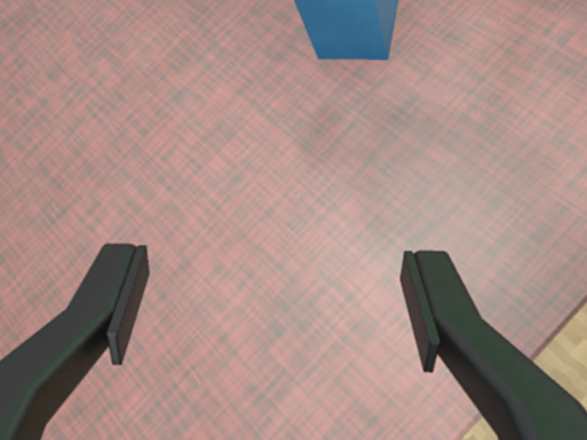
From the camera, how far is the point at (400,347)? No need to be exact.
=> Around 36 cm
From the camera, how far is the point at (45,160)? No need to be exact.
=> Around 49 cm
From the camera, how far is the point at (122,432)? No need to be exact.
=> Around 39 cm
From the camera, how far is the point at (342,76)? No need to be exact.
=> Around 44 cm
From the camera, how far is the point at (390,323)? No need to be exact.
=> Around 37 cm
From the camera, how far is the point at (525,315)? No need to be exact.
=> Around 35 cm
